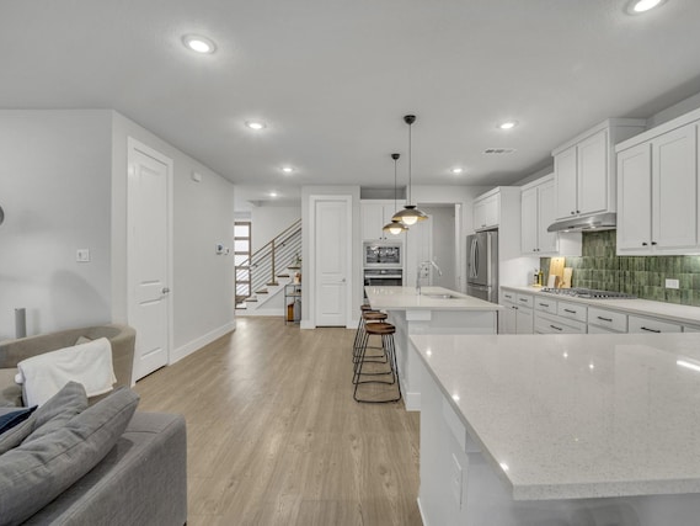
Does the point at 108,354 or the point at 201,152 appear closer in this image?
the point at 108,354

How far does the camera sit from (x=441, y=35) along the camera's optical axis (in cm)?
209

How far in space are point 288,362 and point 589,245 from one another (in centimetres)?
395

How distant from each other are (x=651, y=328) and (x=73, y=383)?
11.4ft

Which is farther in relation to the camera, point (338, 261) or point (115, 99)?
point (338, 261)

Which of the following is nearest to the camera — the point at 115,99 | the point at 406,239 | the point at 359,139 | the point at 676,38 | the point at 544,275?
the point at 676,38

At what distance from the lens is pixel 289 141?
13.1 ft

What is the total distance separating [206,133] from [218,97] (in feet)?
3.14

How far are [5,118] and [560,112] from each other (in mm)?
5128

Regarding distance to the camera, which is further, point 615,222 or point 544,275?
point 544,275

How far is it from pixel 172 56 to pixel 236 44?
19.4 inches

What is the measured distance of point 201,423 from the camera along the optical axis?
8.76 ft

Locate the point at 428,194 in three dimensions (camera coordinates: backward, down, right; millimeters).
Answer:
(-6153, -1262, 1454)

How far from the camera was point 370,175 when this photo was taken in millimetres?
5576

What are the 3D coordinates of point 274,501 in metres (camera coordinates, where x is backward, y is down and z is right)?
(-1.80, 1.25, -0.39)

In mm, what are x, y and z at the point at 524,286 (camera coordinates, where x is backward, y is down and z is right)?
(-4996, 350, 2633)

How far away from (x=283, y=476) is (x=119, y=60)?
2962 mm

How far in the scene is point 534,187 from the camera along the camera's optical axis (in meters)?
4.67

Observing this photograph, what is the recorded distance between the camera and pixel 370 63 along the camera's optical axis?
2.40m

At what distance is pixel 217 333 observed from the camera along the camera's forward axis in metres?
5.50

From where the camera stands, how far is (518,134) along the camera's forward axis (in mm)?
3710

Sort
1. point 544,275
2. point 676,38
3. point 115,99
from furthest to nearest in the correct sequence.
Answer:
point 544,275 > point 115,99 > point 676,38

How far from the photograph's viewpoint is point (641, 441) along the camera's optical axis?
62 centimetres
